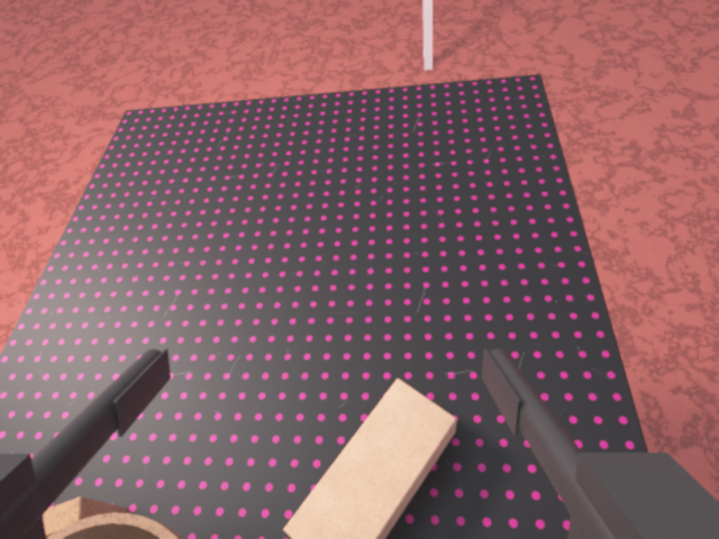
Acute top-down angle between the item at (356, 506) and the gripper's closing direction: 51 deg
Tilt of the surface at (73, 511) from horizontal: 2 deg
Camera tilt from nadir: 35 deg
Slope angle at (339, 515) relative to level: 0 deg
